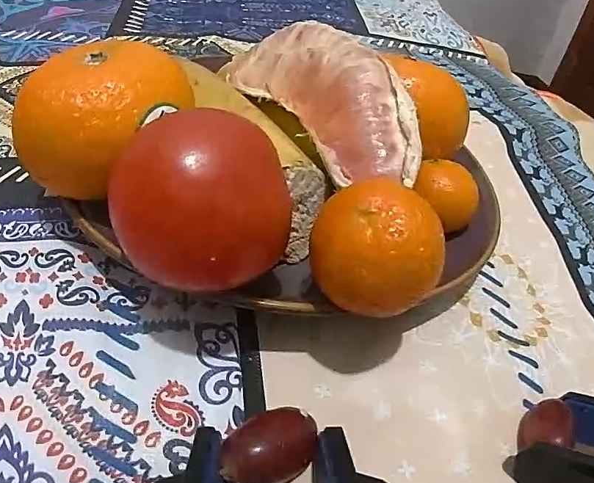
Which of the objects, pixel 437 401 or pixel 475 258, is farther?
pixel 475 258

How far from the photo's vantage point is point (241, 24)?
357 millimetres

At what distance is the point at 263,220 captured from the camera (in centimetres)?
10.7

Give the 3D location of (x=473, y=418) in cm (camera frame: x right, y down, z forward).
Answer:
(6.0, 5.6, 13.3)

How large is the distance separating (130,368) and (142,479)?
35 mm

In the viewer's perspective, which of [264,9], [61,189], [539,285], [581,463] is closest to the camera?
[581,463]

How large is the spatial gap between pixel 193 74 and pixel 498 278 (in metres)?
0.156

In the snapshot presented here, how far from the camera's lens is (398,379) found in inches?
5.49

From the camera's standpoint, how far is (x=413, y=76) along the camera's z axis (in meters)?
0.188

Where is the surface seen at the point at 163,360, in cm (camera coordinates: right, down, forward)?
(-4.1, 3.5, 13.0)

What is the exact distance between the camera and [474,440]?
0.420ft

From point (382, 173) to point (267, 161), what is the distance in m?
0.045

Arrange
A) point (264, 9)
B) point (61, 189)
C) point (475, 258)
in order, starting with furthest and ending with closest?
1. point (264, 9)
2. point (475, 258)
3. point (61, 189)

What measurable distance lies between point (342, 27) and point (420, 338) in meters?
0.323

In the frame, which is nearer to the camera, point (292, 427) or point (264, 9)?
point (292, 427)

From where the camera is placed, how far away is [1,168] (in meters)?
0.174

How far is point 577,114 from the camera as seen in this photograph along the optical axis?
0.342 metres

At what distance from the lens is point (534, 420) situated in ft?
0.419

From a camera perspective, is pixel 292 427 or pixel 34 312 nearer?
pixel 292 427

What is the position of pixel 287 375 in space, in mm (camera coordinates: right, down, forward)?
(-3, 41, 136)

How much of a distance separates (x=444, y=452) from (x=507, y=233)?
127 mm

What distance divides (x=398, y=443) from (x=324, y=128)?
0.346 ft

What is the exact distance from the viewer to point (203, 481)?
0.282 feet
